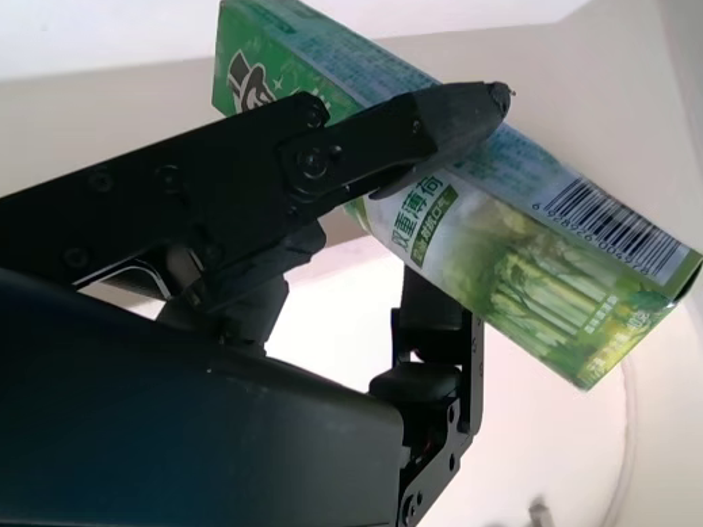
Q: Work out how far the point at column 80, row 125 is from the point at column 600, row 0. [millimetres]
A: Roughly 1037 mm.
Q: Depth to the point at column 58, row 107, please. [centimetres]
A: Estimated at 57 cm.
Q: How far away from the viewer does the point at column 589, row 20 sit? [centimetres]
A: 108 cm or so.
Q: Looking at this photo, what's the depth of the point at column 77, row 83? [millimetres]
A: That's 553 mm.
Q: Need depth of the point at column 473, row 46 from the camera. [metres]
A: The point at column 473, row 46 sits about 0.97 m away.
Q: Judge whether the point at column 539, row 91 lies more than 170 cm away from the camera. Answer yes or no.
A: No
